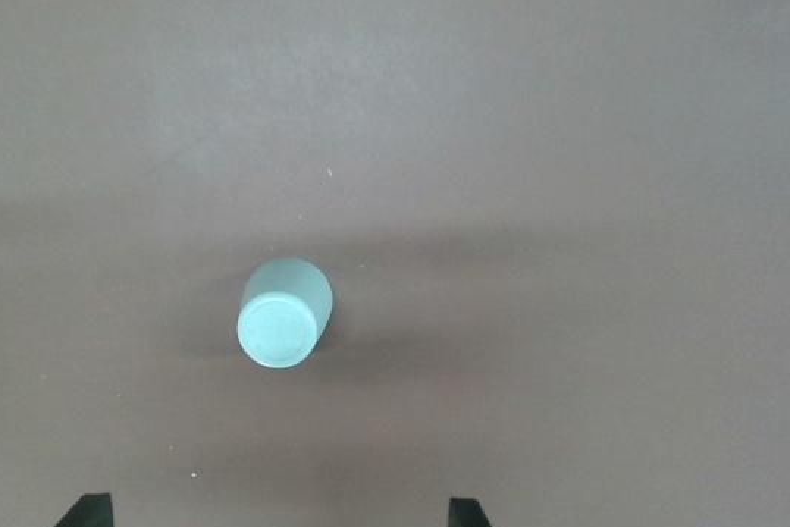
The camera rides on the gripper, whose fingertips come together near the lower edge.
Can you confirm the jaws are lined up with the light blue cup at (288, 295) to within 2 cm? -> Nope.
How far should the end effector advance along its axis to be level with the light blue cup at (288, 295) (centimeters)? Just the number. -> 23.1
